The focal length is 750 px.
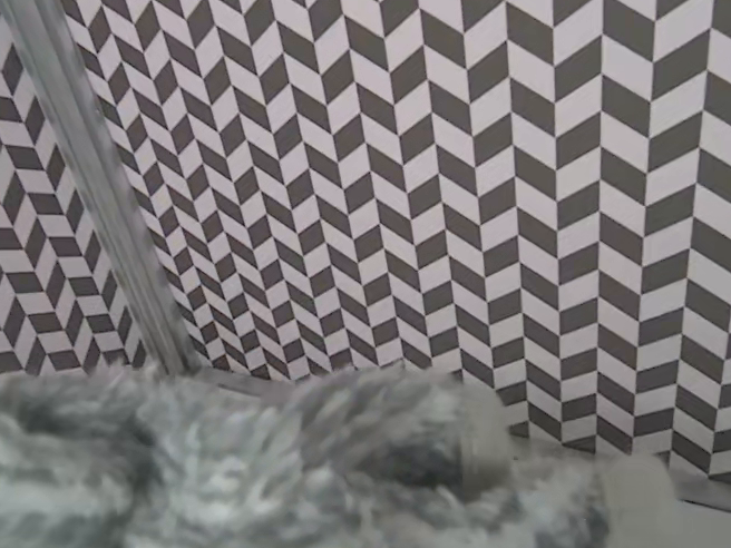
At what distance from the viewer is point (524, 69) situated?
1.432 feet

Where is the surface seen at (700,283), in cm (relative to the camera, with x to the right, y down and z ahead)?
(18.3, 0.6, 47.0)

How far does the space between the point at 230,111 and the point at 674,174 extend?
27.9cm

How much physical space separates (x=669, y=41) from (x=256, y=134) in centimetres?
25.8

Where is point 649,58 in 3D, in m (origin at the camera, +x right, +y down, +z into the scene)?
(0.135, -0.099, 0.411)

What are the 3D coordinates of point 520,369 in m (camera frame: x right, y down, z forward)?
(0.106, 0.065, 0.566)

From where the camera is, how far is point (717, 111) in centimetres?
41.4

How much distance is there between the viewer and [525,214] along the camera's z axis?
48.8 cm

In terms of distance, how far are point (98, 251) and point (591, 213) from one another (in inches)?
16.32

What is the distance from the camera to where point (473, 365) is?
1.923ft

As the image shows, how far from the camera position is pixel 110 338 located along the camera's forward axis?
2.249 ft

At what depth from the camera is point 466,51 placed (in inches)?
17.40

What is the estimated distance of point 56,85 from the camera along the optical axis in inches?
21.70

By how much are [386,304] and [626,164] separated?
0.201m

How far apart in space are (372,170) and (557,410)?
21.5 centimetres

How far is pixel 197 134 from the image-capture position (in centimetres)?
55.8

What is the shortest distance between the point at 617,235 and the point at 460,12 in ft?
0.497

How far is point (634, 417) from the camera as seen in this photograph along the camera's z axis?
55.0 cm
